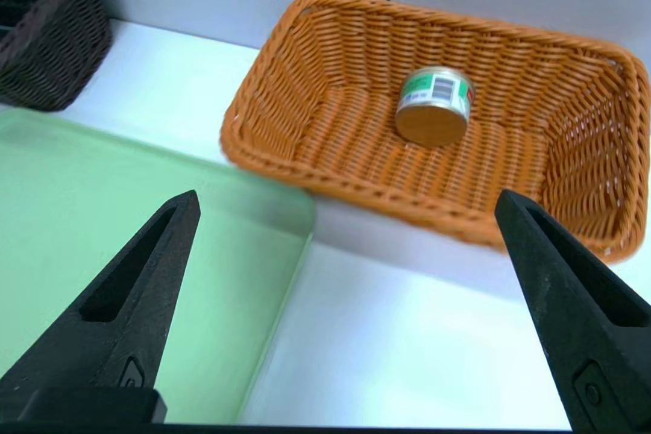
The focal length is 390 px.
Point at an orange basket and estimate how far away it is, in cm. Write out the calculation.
Pixel: (347, 194)
Opposite edges: (240, 87), (649, 164)
Size in the image = sqrt((649 - 240)^2 + (164 - 87)^2) = 416 px
Actual size ≈ 29.4 cm
Depth = focal length * actual size / size in the image = 390 * 29.4 / 416 = 27.6 cm
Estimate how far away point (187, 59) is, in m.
0.461
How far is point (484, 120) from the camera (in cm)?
37.5
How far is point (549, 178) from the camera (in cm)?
33.9
